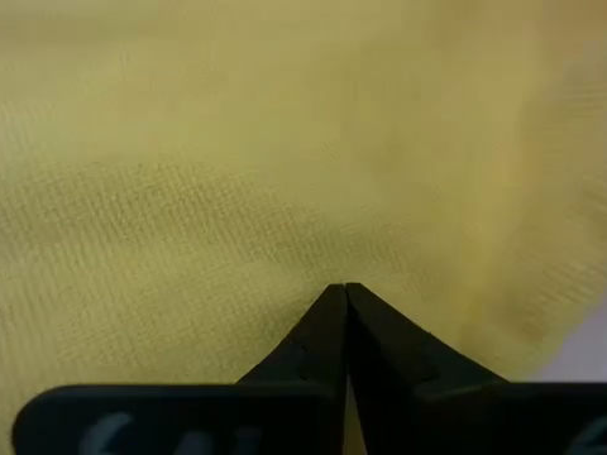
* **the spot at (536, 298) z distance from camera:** 0.114 m
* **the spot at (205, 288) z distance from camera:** 0.097 m
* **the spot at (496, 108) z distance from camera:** 0.144 m
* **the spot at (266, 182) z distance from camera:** 0.107 m
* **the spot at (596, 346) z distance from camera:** 0.118 m
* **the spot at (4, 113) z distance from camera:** 0.098 m
